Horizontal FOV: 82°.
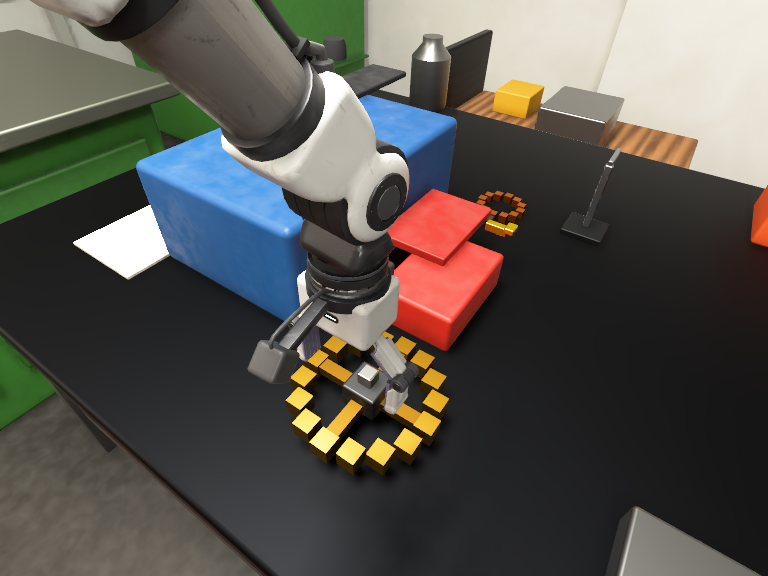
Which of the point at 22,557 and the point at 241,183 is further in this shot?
the point at 22,557

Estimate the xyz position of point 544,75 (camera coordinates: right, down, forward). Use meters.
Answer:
(0.888, -1.175, 2.446)

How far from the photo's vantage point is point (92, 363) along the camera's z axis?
28.73 inches

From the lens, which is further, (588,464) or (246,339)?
(246,339)

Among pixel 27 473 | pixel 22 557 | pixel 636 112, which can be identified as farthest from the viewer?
pixel 636 112

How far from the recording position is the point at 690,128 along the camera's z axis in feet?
6.902

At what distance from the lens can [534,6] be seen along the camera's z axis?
2.293m

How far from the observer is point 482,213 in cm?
91.5

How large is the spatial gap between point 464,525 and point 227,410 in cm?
37.5

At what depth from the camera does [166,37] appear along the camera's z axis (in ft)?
0.518

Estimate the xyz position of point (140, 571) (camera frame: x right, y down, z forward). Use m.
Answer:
(-0.652, 0.760, 1.185)

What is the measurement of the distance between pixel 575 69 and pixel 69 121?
2.302m

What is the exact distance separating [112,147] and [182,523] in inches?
45.95

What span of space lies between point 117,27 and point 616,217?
3.811 feet

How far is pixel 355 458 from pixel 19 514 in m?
1.321

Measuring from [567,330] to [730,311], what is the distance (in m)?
0.340

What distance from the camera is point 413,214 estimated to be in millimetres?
906

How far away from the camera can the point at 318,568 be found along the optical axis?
1.702 ft

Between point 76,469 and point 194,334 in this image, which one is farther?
point 76,469

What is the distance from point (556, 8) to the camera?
224.3 cm

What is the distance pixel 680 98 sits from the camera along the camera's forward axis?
206.2 cm

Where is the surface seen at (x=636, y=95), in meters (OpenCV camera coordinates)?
(1.230, -0.937, 2.153)

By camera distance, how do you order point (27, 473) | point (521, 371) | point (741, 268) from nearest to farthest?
1. point (521, 371)
2. point (741, 268)
3. point (27, 473)
